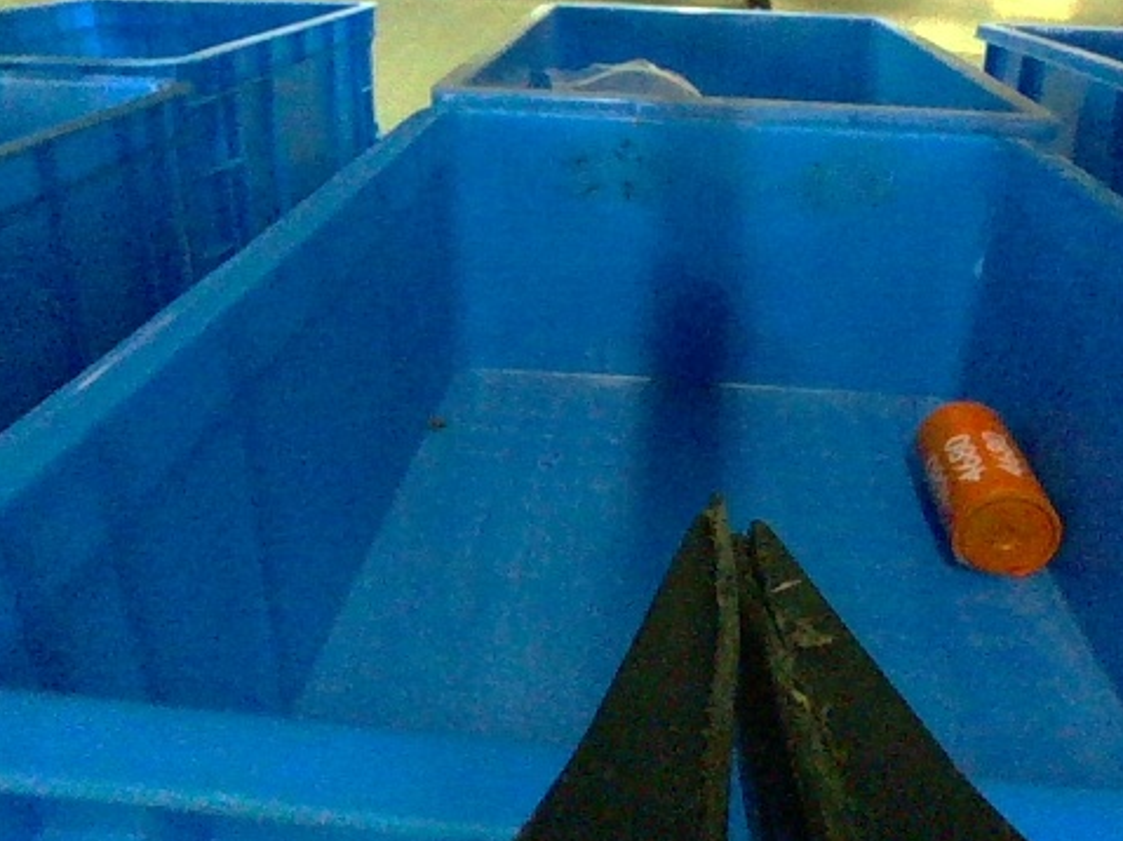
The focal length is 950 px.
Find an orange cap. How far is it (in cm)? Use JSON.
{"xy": [990, 487], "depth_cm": 40.8}
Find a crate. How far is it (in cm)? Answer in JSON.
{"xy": [177, 442], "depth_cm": 23.6}
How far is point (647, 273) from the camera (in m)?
0.532
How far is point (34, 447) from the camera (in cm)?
19.1
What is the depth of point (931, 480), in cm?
44.6
